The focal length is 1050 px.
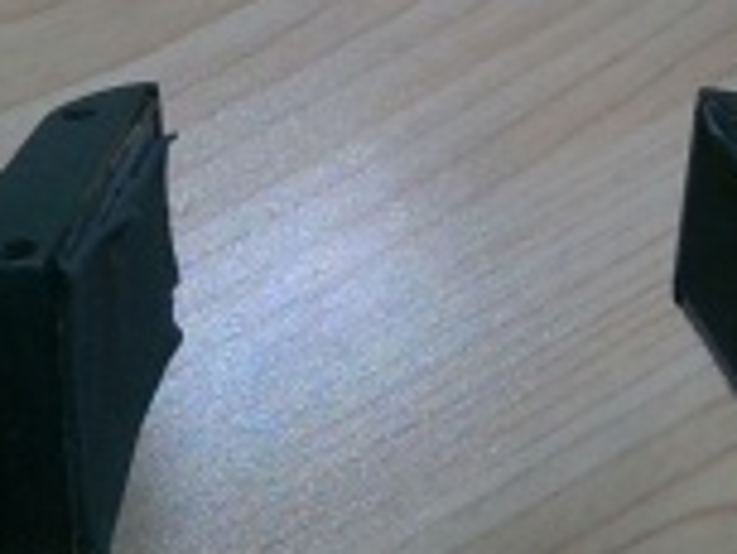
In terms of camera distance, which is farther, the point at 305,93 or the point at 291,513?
the point at 305,93

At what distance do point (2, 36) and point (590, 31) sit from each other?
94mm

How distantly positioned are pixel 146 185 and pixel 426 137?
0.235ft

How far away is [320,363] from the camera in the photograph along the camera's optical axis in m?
0.139

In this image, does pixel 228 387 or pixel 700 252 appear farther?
pixel 228 387

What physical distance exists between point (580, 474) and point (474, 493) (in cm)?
1.5

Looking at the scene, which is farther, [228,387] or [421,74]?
[421,74]

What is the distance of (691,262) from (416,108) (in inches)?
2.26

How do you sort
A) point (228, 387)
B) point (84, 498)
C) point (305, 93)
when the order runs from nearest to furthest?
1. point (84, 498)
2. point (228, 387)
3. point (305, 93)

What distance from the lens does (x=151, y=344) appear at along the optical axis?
0.099 m

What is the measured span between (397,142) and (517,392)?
0.041 metres

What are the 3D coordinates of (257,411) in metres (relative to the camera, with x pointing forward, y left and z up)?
(0.134, 0.014, -0.017)

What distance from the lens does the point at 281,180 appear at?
0.488 feet

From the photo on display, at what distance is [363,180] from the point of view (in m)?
0.152

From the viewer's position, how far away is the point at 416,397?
0.139 meters

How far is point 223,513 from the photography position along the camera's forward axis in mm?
128

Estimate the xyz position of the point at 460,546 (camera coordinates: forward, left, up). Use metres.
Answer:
(0.132, -0.011, -0.033)

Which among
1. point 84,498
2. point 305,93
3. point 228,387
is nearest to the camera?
point 84,498

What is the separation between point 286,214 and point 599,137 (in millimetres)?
52

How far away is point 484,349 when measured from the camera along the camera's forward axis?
14.4cm

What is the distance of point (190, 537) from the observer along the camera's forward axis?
12.6 cm

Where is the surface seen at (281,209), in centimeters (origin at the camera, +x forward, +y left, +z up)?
(14.7, 1.2, 1.0)

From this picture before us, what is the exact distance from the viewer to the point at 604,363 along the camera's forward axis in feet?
0.482
